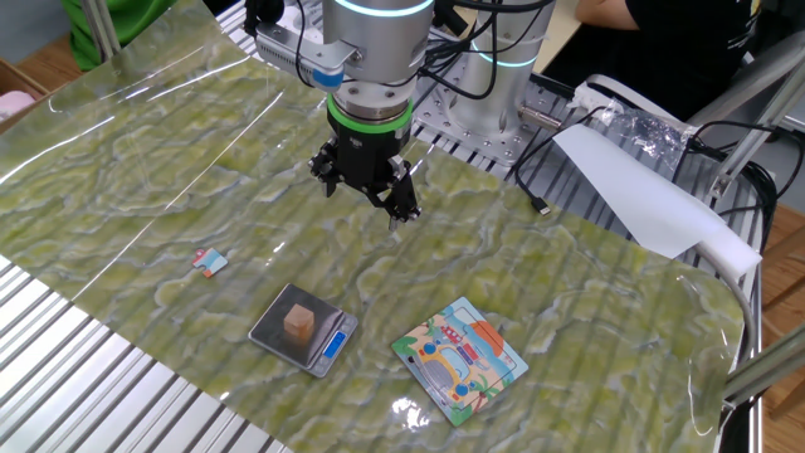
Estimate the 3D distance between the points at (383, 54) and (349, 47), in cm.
3.0
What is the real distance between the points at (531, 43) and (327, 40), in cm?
57.5
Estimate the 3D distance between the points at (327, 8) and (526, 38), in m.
0.563
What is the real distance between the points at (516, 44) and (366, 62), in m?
0.559
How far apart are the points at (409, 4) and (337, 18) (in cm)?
6.4
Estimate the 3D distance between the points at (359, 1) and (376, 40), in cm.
3.7
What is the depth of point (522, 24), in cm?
95.2
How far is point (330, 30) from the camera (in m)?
0.502
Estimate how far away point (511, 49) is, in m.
0.991
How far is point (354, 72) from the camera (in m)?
0.514
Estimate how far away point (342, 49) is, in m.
0.502
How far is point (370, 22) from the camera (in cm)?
46.8
